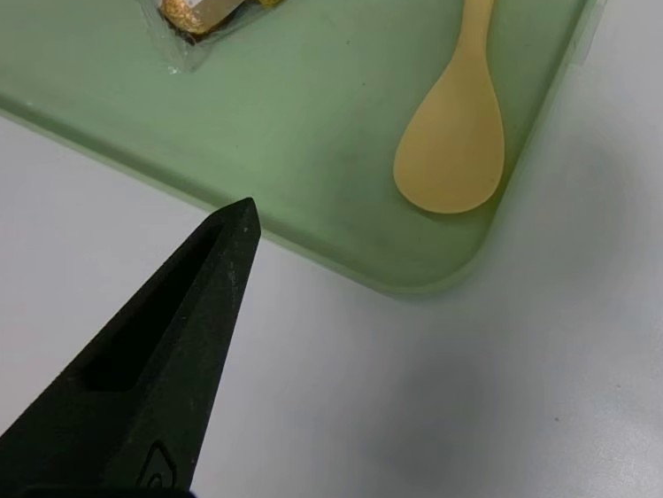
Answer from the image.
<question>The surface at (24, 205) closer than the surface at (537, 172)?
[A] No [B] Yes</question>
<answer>A</answer>
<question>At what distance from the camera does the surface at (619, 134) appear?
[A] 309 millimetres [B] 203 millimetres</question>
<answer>B</answer>
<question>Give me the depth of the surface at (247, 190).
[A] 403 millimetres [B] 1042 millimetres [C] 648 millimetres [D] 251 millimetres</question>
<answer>D</answer>
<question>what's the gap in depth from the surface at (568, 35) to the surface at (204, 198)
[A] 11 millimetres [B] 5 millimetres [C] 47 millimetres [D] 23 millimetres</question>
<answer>C</answer>
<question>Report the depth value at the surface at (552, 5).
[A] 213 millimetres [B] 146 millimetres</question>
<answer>A</answer>
